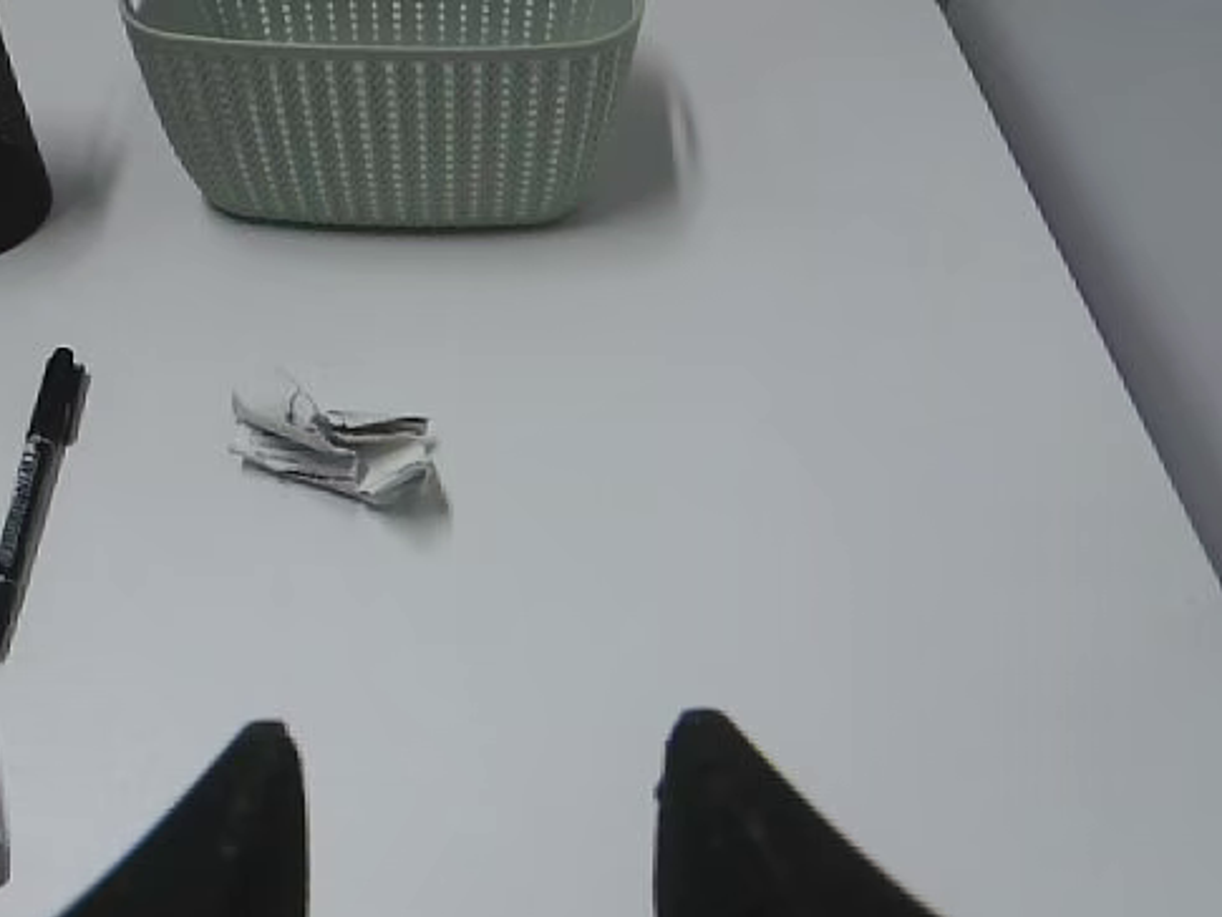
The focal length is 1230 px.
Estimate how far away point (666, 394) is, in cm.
45.0
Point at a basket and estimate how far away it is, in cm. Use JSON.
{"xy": [308, 112], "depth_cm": 45.8}
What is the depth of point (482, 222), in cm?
50.2
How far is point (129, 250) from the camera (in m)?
0.498
